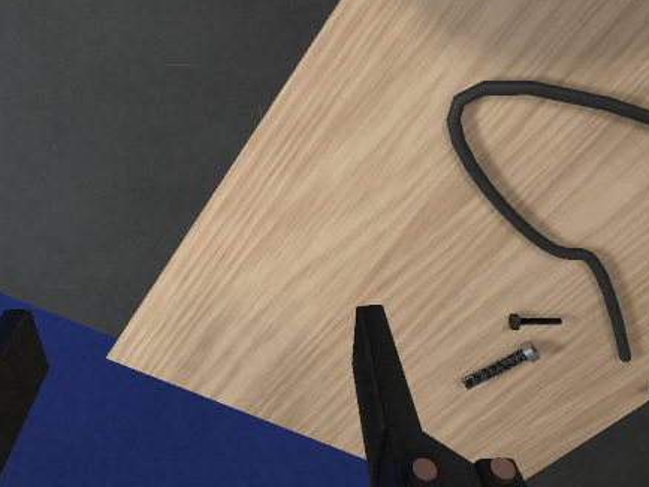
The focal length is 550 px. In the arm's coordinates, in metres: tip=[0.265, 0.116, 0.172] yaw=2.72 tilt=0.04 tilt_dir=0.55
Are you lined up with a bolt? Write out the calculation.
Bolt: pixel (530, 321)
Spot straight below the gripper: (235, 136)
Gap right in the picture: about 0.164 m
Gap up in the picture: about -0.114 m
Picture right, in the arm's axes = (cos(yaw), sin(yaw)) = (cos(2.72), sin(2.72)) = (-0.912, 0.409)
Picture up, in the arm's axes = (-sin(yaw), cos(yaw)) = (-0.409, -0.912)
Move = gap right * picture right + gap up * picture up = 0.164 * (-0.912, 0.409) + (-0.114) * (-0.409, -0.912) = (-0.103, 0.171) m
Goal = tip + move = (0.265, 0.116) + (-0.103, 0.171) = (0.162, 0.287) m
Distance to move = sqrt((-0.103)^2 + 0.171^2) = 0.200 m
Lined up (within 0.02 m)? 0.200 >= 0.02, so no
